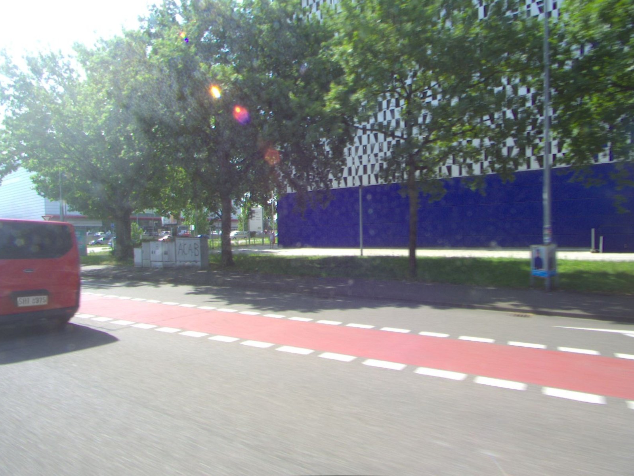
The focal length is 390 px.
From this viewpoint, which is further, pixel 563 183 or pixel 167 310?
pixel 563 183

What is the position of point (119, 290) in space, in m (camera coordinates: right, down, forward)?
(-6.57, 1.68, 13.34)

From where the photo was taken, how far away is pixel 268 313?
876cm

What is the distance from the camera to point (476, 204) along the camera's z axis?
25988 millimetres

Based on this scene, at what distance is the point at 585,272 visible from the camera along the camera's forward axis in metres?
13.8

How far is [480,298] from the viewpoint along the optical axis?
394 inches

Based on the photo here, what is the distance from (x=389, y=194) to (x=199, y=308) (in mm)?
22549

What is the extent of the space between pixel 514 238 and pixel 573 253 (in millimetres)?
4663

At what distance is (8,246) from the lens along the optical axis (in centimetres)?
779

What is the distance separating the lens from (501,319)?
7.77m

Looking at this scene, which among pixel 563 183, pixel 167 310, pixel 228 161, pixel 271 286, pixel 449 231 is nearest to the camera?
pixel 167 310

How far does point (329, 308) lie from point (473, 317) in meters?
3.26

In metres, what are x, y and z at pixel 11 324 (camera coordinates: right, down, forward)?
(-5.48, 1.50, 7.28)

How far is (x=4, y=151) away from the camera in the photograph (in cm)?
2400

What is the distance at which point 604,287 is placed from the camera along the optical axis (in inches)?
407

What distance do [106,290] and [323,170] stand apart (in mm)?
10702

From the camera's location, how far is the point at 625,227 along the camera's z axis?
69.5 ft

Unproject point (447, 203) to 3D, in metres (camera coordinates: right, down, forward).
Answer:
(9.24, -2.37, 27.17)

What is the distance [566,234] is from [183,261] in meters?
22.4

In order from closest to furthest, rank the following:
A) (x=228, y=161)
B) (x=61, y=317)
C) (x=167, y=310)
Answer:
(x=61, y=317)
(x=167, y=310)
(x=228, y=161)

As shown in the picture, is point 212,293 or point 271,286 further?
point 271,286

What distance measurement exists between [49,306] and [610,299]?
40.4ft

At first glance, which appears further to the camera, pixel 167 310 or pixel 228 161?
pixel 228 161
